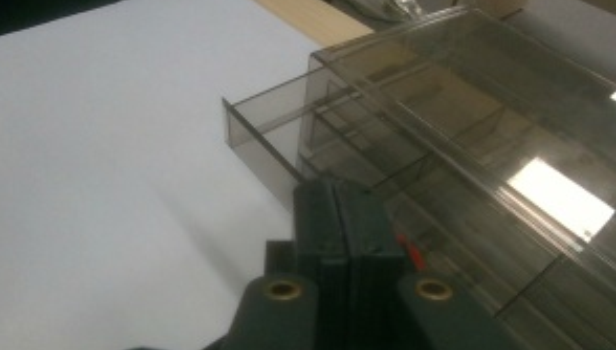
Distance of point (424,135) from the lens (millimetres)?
It's 213 mm away.

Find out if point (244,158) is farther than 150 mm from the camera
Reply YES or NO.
YES

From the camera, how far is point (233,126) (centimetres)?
22.1 cm from the camera.

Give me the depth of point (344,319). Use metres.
0.080 m from the camera.

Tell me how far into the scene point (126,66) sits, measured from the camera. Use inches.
Roughly 15.6 in.

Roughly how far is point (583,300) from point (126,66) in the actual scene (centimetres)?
I get 37.4 cm.

